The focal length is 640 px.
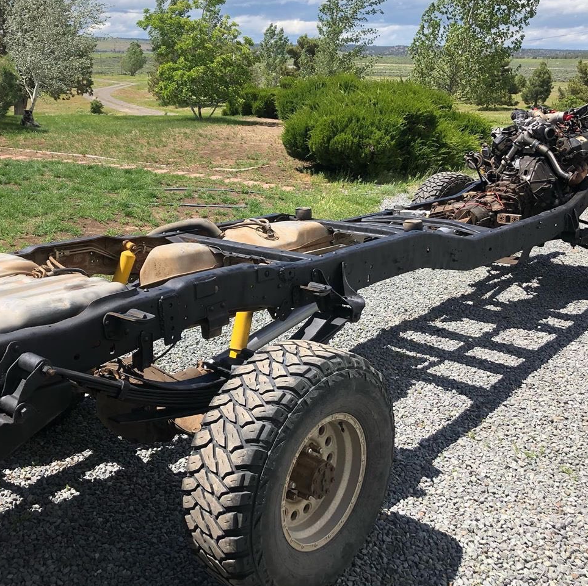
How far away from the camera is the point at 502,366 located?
4982mm

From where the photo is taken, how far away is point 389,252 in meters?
3.81

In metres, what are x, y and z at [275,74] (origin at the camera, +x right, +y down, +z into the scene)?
(-1.70, -20.28, 59.25)

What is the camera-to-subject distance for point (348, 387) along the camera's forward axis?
8.50 feet

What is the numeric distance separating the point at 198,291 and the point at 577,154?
5.12 meters

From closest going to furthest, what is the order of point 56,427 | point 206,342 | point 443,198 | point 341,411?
1. point 341,411
2. point 56,427
3. point 206,342
4. point 443,198

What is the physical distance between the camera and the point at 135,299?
248cm

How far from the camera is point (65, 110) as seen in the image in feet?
149

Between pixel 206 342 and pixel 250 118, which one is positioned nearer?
pixel 206 342

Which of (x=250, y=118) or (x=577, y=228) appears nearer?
(x=577, y=228)

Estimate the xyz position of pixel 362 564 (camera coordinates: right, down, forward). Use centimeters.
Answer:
(30, 119, 284)

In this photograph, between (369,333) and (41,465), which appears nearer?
(41,465)

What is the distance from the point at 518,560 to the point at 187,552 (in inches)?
58.4

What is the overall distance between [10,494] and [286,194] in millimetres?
9887

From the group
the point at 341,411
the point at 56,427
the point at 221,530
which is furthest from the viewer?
the point at 56,427

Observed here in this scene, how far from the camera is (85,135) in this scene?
68.9 feet

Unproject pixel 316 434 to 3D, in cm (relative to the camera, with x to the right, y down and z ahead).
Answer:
(9, 57, 260)

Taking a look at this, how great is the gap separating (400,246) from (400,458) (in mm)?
1245

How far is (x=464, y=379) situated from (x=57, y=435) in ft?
9.28

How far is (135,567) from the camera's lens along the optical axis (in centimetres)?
273

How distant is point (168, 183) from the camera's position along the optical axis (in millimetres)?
12942

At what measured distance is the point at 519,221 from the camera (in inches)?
209

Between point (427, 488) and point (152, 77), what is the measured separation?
6620 centimetres
